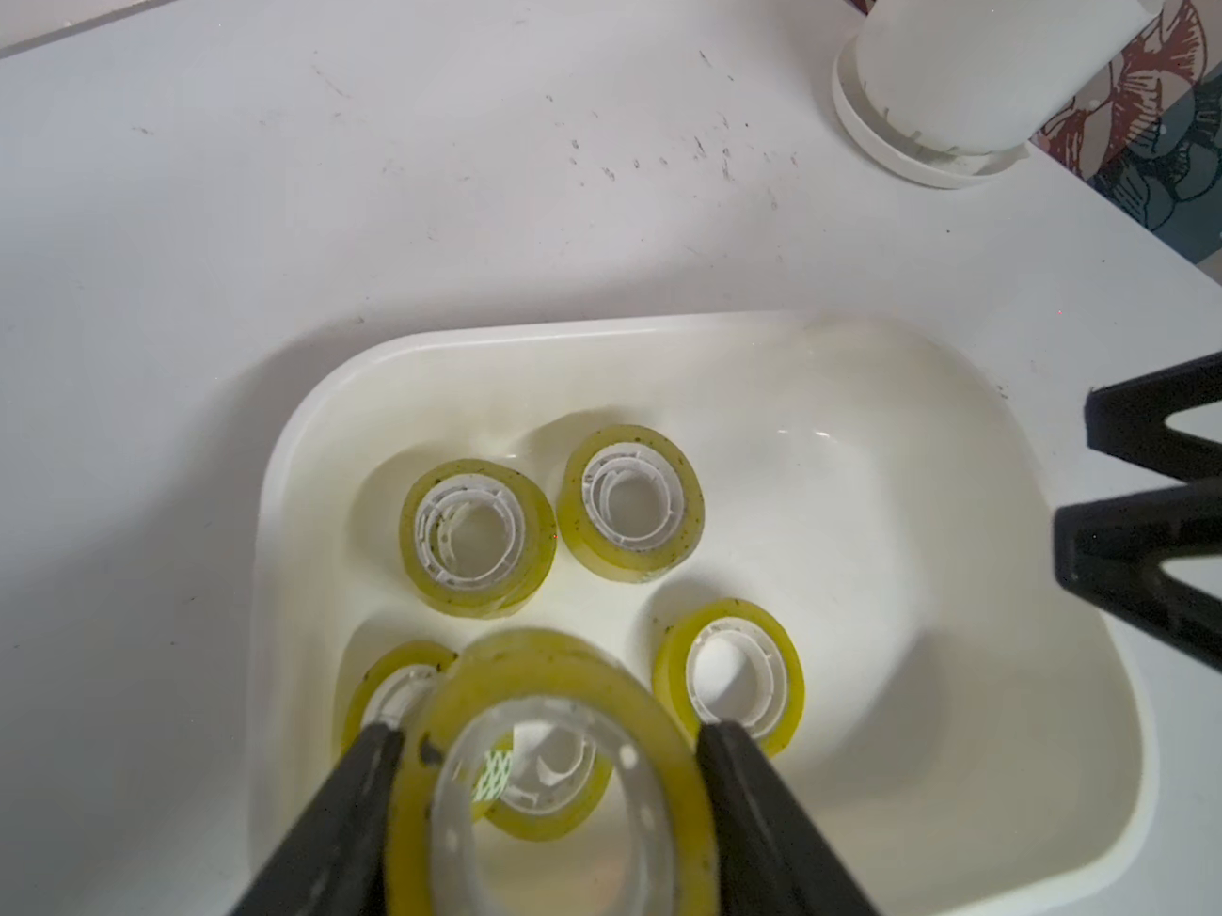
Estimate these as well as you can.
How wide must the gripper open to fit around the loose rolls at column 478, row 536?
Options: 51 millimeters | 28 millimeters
51 millimeters
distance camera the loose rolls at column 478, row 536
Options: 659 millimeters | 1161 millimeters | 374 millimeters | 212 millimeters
212 millimeters
